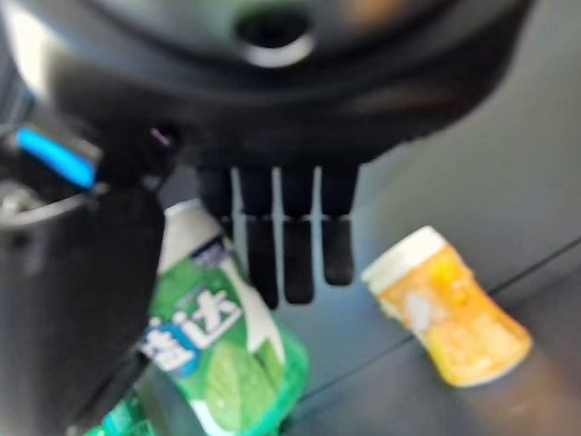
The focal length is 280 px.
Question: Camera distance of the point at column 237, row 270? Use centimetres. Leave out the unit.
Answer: 8.8

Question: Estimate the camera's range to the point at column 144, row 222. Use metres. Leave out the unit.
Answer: 0.063

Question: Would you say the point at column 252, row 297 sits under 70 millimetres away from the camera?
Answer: No.

